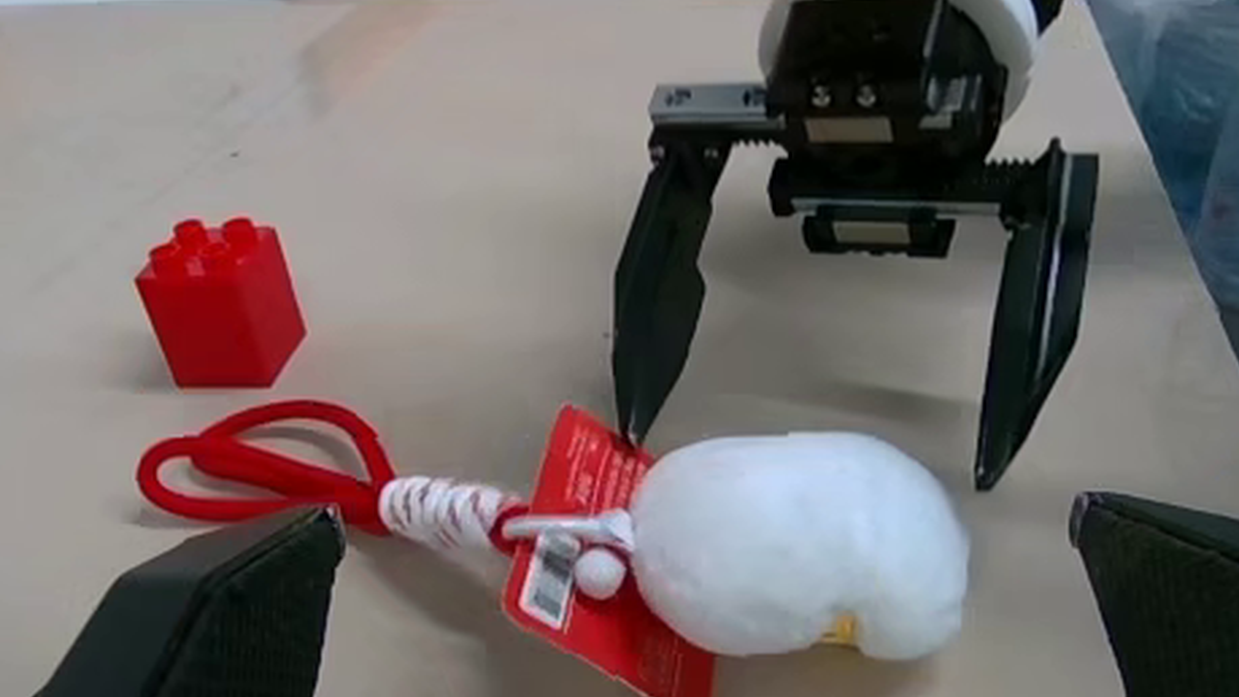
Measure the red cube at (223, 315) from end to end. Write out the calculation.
Physical size ≈ 4.9 cm
Endpoints: (194, 220), (246, 388)
Apparent size = √((246 - 194)² + (388 - 220)²) = 176 px
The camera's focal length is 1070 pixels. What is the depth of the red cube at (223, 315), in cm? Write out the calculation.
Distance from the camera = focal length × physical size / apparent size = 1070 × 4.9 / 176 = 29.8 cm
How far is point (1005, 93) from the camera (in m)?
0.253
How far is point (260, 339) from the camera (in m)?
0.305
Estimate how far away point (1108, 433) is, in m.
0.269
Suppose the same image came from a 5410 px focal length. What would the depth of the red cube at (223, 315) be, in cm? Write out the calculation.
Distance from the camera = focal length × physical size / apparent size = 5410 × 4.9 / 176 = 150.6 cm
